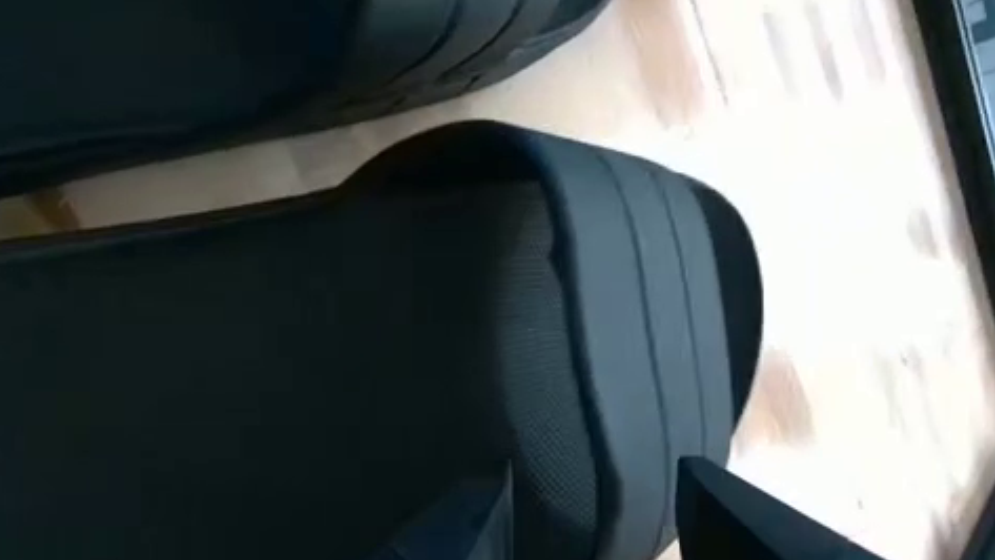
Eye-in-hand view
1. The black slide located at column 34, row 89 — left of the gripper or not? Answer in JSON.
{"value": true}
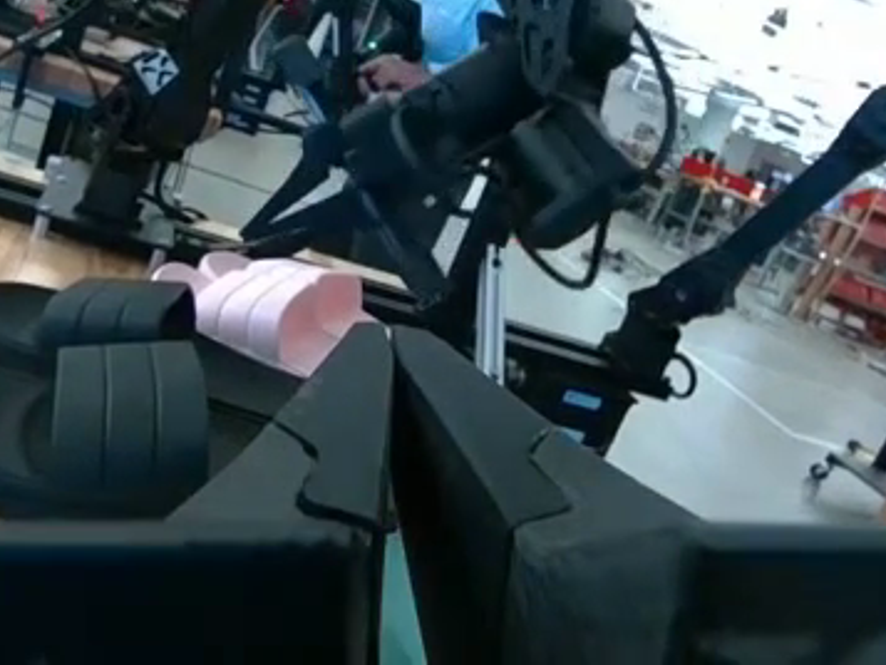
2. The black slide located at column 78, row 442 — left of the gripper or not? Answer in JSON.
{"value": true}
